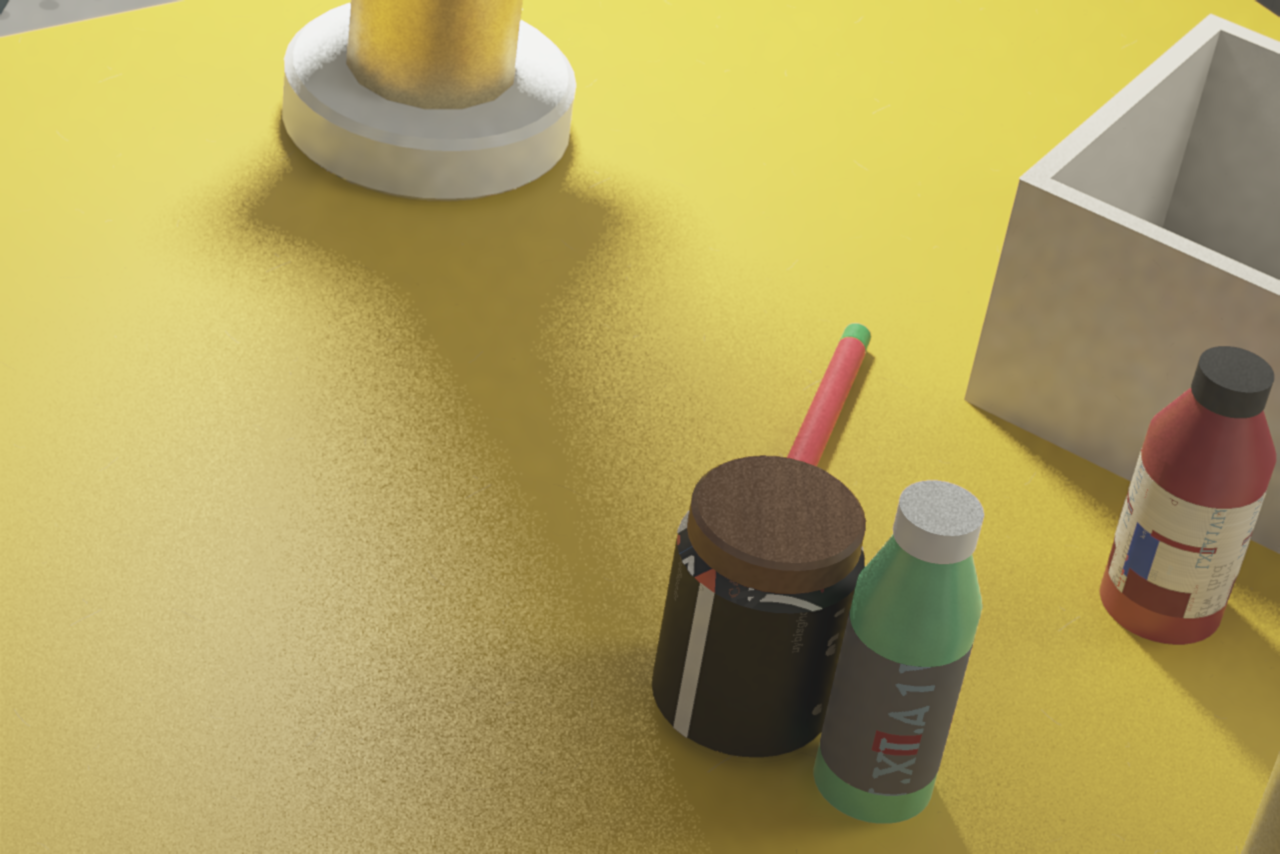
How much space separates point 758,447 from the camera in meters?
1.186

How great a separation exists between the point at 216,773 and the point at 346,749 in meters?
0.049

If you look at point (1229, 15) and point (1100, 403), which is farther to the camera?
point (1229, 15)

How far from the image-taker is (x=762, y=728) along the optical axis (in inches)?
40.05

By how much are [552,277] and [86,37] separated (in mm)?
296

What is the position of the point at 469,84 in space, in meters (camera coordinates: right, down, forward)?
(-0.082, -0.164, 1.301)

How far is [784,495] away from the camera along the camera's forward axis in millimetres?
1003

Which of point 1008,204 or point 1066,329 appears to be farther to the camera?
point 1008,204

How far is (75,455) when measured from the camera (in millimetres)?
1124

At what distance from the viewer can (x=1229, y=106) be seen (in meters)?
1.305

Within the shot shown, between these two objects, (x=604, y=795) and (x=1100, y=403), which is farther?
(x=1100, y=403)

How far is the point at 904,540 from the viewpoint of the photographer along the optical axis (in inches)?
37.36

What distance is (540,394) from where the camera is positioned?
1.196 m

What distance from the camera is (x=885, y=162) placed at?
1.385m

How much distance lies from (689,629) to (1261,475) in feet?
0.796

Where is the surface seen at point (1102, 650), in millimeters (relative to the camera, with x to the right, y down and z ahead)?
(189, 91, 1109)

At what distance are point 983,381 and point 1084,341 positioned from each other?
0.059 meters

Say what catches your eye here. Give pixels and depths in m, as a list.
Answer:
- jar [758, 605]: 0.981 m
